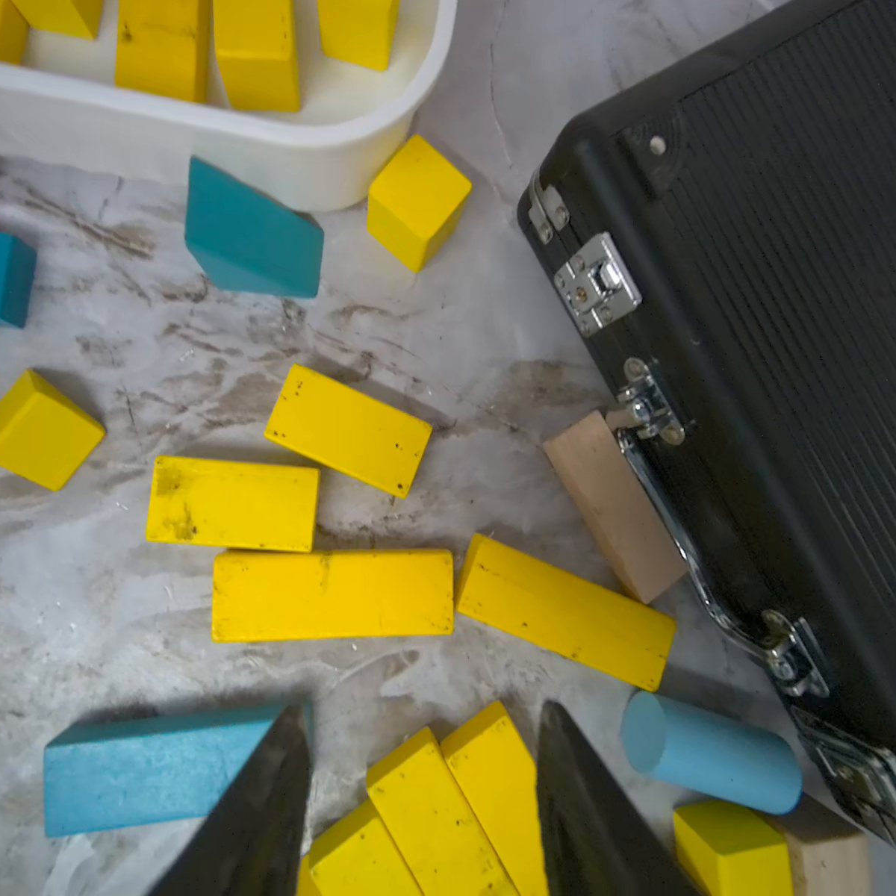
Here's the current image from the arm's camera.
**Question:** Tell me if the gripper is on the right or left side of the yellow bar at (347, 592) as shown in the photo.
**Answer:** right

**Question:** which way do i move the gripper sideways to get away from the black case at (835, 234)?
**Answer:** left

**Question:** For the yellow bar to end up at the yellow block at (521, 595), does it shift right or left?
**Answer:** right

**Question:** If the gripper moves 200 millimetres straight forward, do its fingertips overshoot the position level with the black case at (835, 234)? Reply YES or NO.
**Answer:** YES

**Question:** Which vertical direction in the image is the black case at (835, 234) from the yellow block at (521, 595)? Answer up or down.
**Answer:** up

